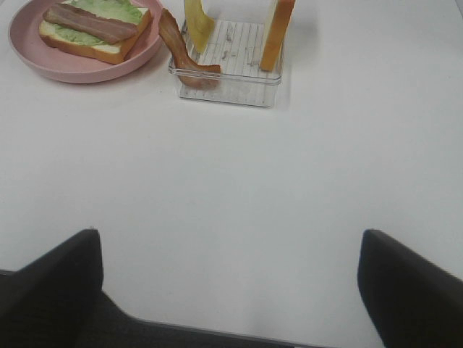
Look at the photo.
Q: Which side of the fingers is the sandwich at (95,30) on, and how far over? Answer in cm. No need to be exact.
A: Left 17 centimeters
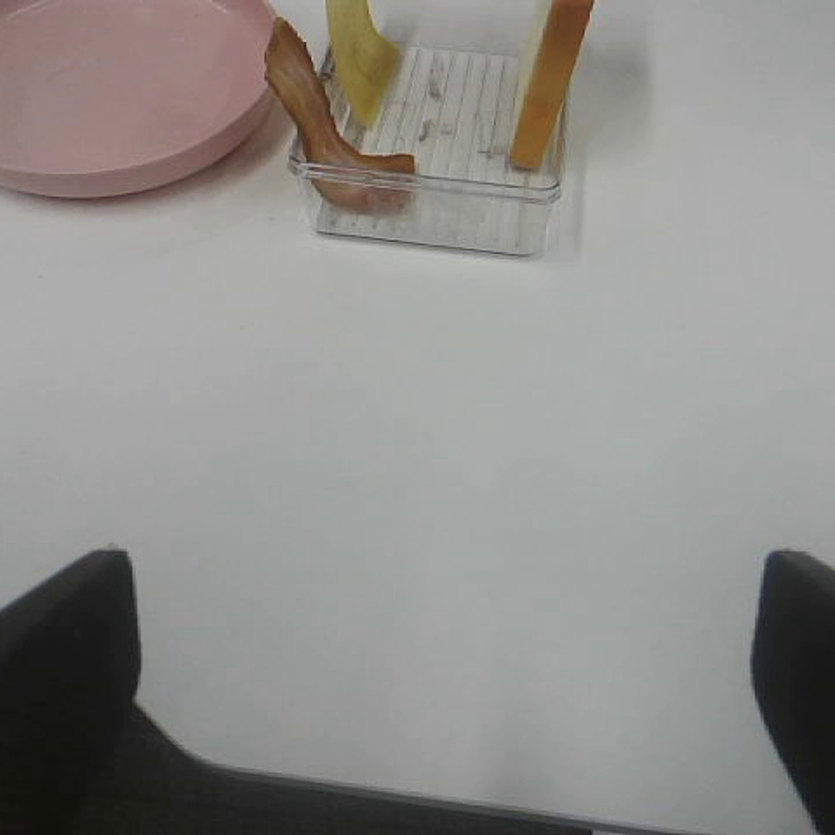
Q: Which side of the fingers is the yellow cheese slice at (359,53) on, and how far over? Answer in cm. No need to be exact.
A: Left 4 centimeters
